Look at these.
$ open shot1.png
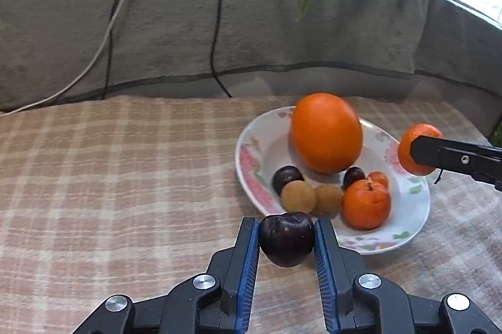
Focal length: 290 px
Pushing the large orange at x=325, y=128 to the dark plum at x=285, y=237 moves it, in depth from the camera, closer
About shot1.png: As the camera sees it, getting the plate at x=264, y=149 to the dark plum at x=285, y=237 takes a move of 2.0 centimetres to the right, 3.5 centimetres down and 15.5 centimetres back.
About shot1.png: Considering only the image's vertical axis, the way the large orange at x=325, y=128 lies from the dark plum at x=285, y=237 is up.
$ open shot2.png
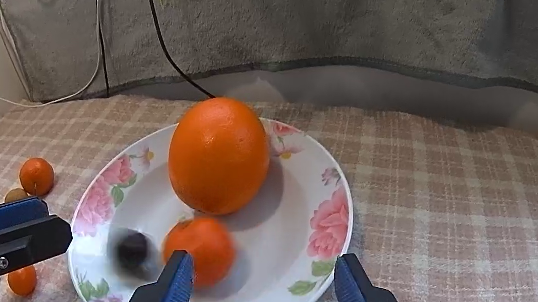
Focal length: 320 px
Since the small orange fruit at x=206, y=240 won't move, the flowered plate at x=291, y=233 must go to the left in the image to meet it.
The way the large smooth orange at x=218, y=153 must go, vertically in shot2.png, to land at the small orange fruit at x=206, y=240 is down.
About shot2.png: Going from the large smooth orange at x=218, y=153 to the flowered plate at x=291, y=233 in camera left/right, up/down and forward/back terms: 4.2 centimetres to the right, 4.7 centimetres down and 1.2 centimetres forward.
